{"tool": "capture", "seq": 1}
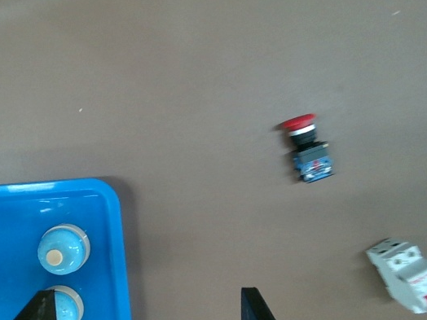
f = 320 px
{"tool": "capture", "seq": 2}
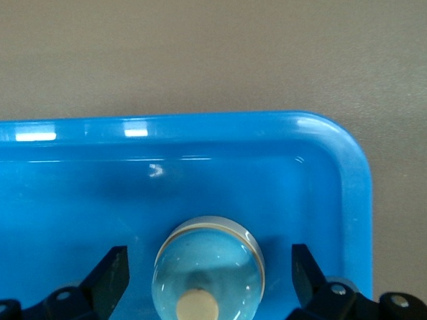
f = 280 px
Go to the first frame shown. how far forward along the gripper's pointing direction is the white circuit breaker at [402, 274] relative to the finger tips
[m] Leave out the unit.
0.180
